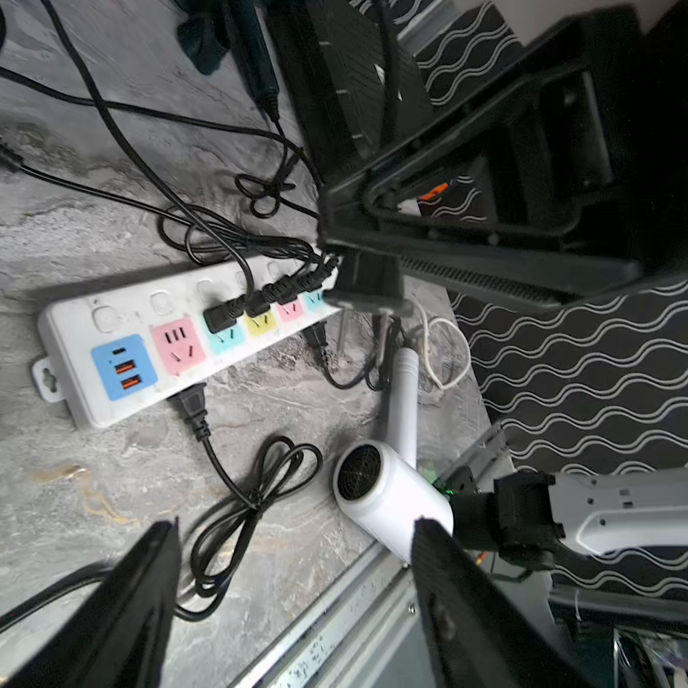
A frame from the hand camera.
Q1. Would a hand coming straight in from the left edge of the frame pass the pink socket at pixel column 177, row 346's horizontal position before reaching the black plug at pixel column 320, row 335's?
A1. Yes

Q2. Splitting the image with a vertical line between the black plug at pixel column 320, row 335 and the pink socket at pixel column 177, row 346, is the black plug at pixel column 320, row 335 in the left or right part?
A2. Right

